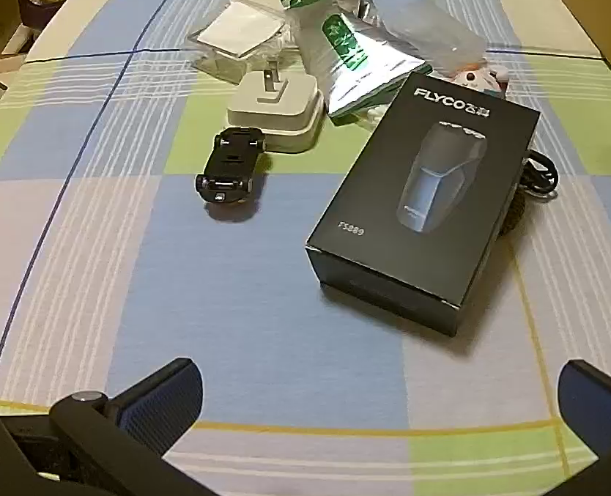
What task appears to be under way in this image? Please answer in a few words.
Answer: Possibly preparing to pick up a tabletop item.
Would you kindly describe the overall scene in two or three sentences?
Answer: A table covered with a blue, green and pale checked cloth holds a dark FLYCO box, a small black toy car lying upside down, and a white plug adapter. Behind them are a silver and green packet and some clear plastic packaging. The dark jaws of a gripper are visible at the lower edges of the image.
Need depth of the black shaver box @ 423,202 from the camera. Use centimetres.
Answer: 25.6 centimetres
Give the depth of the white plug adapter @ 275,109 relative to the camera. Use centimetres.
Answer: 35.6 centimetres
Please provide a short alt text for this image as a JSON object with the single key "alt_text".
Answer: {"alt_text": "Assorted household items on a checked tablecloth, viewed from above a gripper."}
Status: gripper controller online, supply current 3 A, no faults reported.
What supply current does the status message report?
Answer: The reported supply current is 3 A.
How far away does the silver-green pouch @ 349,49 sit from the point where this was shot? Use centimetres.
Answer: 39.9 centimetres
